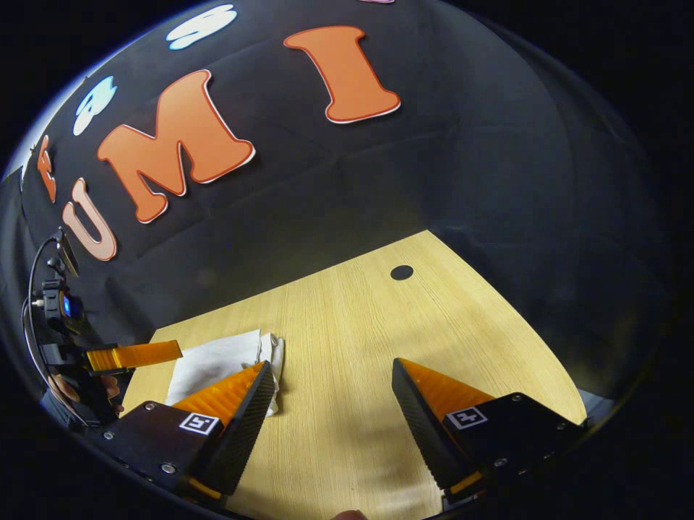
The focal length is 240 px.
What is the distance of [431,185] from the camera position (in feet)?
1.660

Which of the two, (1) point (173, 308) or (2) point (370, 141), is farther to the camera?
(1) point (173, 308)

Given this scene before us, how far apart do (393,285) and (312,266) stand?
0.782 ft

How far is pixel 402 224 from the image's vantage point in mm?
572

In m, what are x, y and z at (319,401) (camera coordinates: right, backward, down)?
(-0.039, -0.304, 0.259)

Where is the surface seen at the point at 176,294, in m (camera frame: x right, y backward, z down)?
(-0.547, -0.586, 0.124)

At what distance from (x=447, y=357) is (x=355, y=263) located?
14.16 inches

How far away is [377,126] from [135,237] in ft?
2.214

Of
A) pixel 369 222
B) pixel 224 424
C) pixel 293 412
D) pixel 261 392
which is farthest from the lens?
pixel 369 222

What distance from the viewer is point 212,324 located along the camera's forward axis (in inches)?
23.36

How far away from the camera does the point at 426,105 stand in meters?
0.365

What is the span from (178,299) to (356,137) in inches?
29.12

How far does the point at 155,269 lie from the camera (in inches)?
19.86

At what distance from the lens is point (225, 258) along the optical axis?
535 millimetres

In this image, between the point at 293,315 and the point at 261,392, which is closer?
the point at 261,392

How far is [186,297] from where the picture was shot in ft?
1.974

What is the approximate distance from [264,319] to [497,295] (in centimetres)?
52.1

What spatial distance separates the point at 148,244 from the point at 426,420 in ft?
2.266

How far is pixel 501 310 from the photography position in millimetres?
321

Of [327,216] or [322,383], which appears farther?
[327,216]

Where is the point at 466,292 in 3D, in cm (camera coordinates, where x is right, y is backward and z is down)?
(22.4, -38.5, 6.7)

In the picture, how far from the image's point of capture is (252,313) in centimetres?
57.4

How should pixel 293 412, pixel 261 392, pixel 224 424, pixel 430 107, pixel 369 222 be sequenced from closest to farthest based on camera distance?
pixel 224 424 < pixel 261 392 < pixel 293 412 < pixel 430 107 < pixel 369 222
